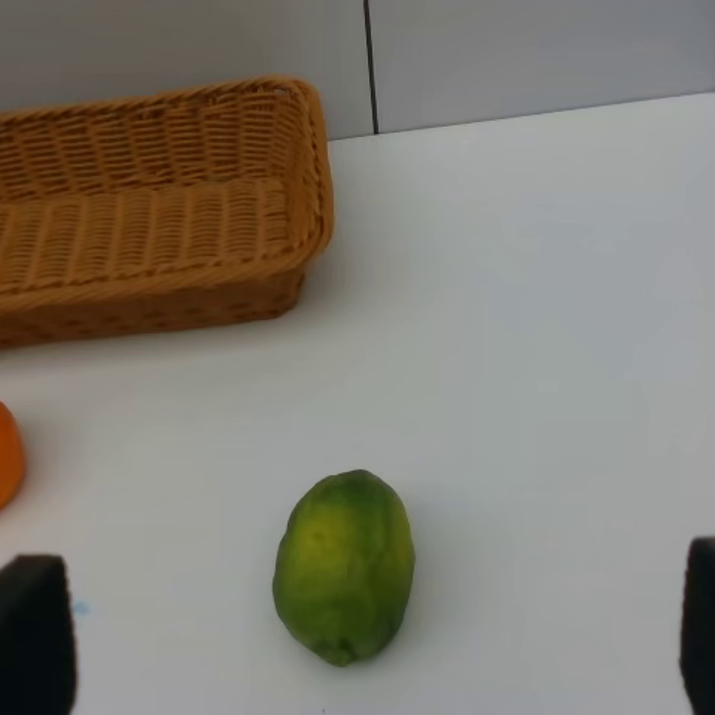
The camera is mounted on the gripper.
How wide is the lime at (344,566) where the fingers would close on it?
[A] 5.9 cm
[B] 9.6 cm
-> A
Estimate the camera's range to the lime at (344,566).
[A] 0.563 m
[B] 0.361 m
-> B
